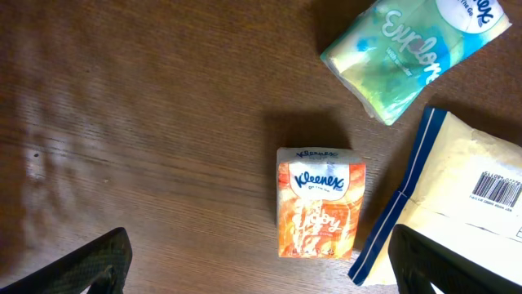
object length the orange pack - 7.4 cm
width of the orange pack - 5.0 cm
